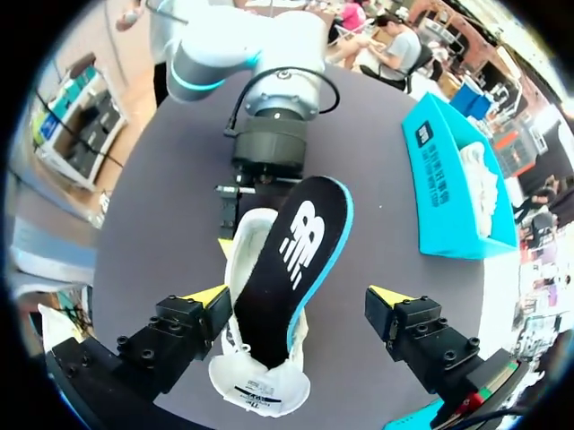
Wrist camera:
I need to know which is nearer the camera, point (248, 225) or point (409, 246).
Point (248, 225) is nearer the lens.
Which sits in front relative to the camera, point (320, 157) or point (282, 333)?
The closer one is point (282, 333).
In this picture, how far from the camera is point (381, 227)? No need to be exact.
I'd estimate 32 cm.
I'd like the distance from the camera to point (261, 128). No need to be exact.
About 17 cm from the camera.
Point (209, 165): more than 13 cm from the lens or not?
Yes.
Please give distance of point (248, 225) from point (381, 227). No need to be exact.
Best guess: 24 cm.
Give an estimate of the distance between point (320, 157) and point (261, 128). No need to be exact.
About 18 cm.
Could you tell me how far apart point (282, 333) and point (409, 246) really are? No need to be exact.
Looks like 29 cm.
